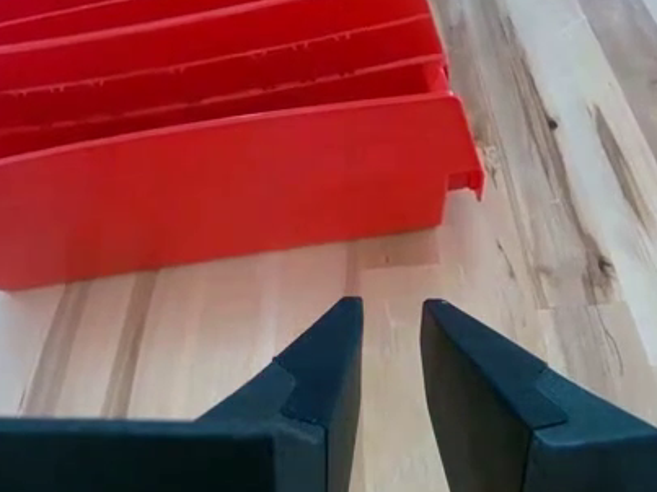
How far is pixel column 268, row 341 from where the picture was taken, in centimetres? Digits only.
27.7
Is pixel column 17, row 307 nearer the camera than pixel column 621, row 259, or is it the reverse?
pixel column 621, row 259
What is the depth value of pixel column 540, row 113, in centimetres? Digits only.
33.8
Depth of pixel column 406, row 320 from the viewer, in centimetres? Digits only.
27.2
Depth of pixel column 617, row 101 from the viewer, in centimetres? Digits only.
33.3
Find the depth of pixel column 307, row 240. Answer in centimetres. Digits only.
29.9
